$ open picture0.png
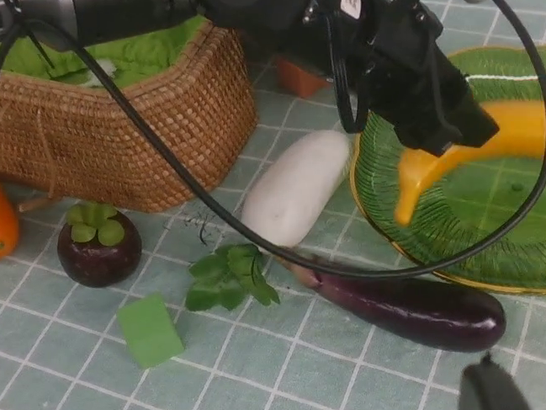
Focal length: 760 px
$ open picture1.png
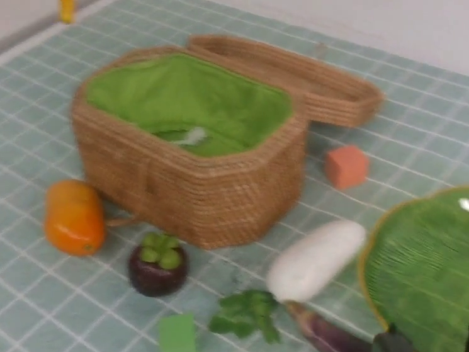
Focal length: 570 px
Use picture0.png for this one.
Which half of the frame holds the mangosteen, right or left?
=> left
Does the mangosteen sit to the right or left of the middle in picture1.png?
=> left
